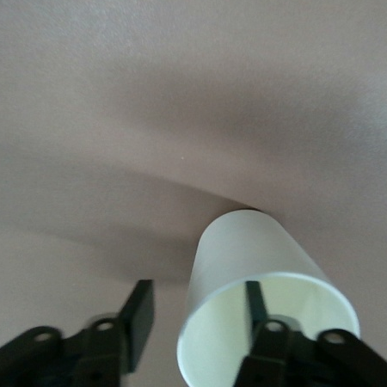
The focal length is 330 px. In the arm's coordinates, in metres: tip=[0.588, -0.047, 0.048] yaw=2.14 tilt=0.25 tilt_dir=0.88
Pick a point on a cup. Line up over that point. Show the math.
Cup: at (241, 250)
Spot straight below the gripper: (197, 310)
Gap right in the image ≈ 0.022 m
Gap up in the image ≈ 0.032 m
Image right, in the arm's axes = (cos(yaw), sin(yaw)) = (cos(2.14), sin(2.14)) = (-0.539, 0.842)
Image up, in the arm's axes = (-sin(yaw), cos(yaw)) = (-0.842, -0.539)
Move = gap right · image right + gap up · image up = 0.022 · (-0.539, 0.842) + 0.032 · (-0.842, -0.539) = (-0.039, 0.001) m
New position = tip + move = (0.588, -0.047) + (-0.039, 0.001) = (0.549, -0.046) m
Length of the move = √((-0.039)² + 0.001²) = 0.039 m
Already lined up (within 0.02 m)? 0.039 ≥ 0.02, so no
